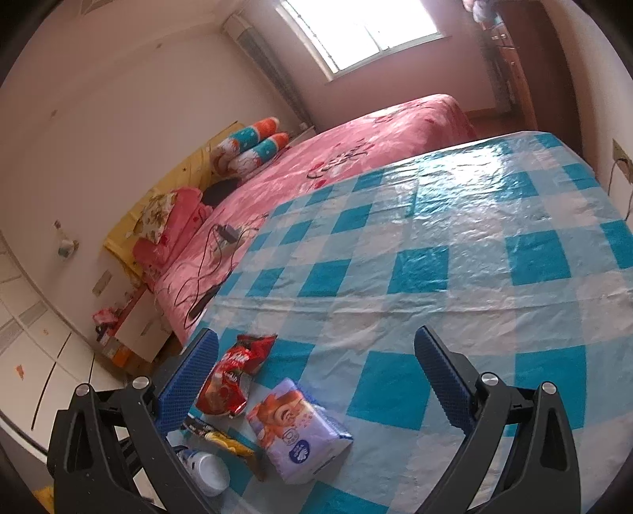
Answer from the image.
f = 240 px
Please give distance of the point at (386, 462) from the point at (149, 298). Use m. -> approx. 2.014 meters
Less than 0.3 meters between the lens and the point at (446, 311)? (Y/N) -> Y
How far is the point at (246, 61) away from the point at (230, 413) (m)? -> approx. 3.560 meters
